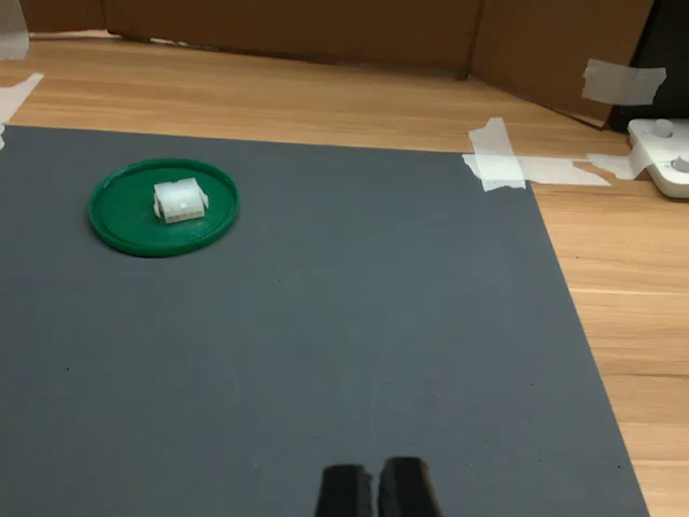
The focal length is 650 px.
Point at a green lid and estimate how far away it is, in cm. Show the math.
Position in the image: (125, 221)
Opposite edges: (90, 214), (237, 200)
Size in pixels = sqrt((237 - 90)^2 + (214 - 200)^2) = 148 px
Real size ≈ 8.7 cm
Depth = focal length * real size / size in pixels = 650 * 8.7 / 148 = 38.2 cm
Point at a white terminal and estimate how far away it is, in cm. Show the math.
Position in the image: (180, 199)
Opposite edges: (152, 205), (205, 196)
Size in pixels = sqrt((205 - 152)^2 + (205 - 196)^2) = 54 px
Real size ≈ 3.1 cm
Depth = focal length * real size / size in pixels = 650 * 3.1 / 54 = 37.3 cm
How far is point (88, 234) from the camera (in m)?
0.384
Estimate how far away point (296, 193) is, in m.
0.429
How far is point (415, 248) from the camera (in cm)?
39.9
